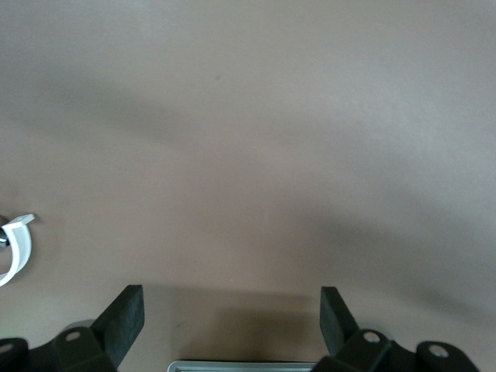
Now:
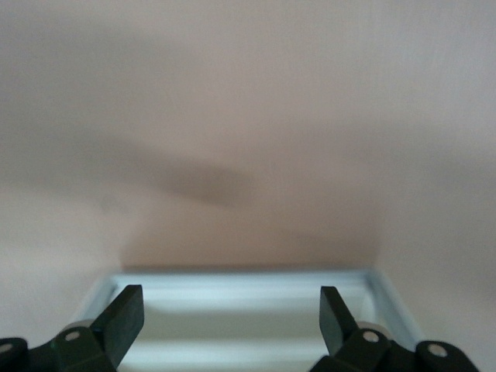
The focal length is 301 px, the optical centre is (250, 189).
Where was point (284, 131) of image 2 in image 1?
[286, 295]
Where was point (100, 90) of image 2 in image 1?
[193, 272]
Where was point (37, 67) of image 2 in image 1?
[163, 261]
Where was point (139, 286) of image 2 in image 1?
on the gripper
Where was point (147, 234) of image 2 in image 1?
[200, 339]
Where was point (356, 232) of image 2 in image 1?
[320, 343]
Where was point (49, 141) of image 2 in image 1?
[158, 292]
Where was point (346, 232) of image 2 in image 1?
[314, 343]
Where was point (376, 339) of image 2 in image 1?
on the gripper
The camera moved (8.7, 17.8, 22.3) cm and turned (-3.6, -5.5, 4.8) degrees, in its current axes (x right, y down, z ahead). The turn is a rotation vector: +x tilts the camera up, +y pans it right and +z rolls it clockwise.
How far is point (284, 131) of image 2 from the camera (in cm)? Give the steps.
Same point in image 1: (286, 295)
Lens distortion: small
With the camera's turn undone = (286, 295) rotated by (3.6, 5.5, -4.8) degrees = (323, 271)
Parallax in y = 271 − 131 = 140 px
Pixels from centre = 271 − 189 = 82 px
Depth = (focal length × move down − pixels from centre × move ahead) ÷ parallax = (301 × 17.8 − 82 × 22.3) ÷ 140 = (5357.8 − 1828.6) ÷ 140 = 3529.2 ÷ 140 = 25.2 cm
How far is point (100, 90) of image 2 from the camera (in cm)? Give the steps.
Same point in image 1: (193, 272)
Lens distortion: small
With the camera's turn undone = (193, 272) rotated by (3.6, 5.5, -4.8) degrees = (229, 254)
Parallax in y = 254 − 90 = 164 px
Pixels from centre = 254 − 189 = 65 px
Depth = (focal length × move down − pixels from centre × move ahead) ÷ parallax = (301 × 17.8 − 65 × 22.3) ÷ 164 = (5357.8 − 1449.5) ÷ 164 = 3908.3 ÷ 164 = 23.8 cm
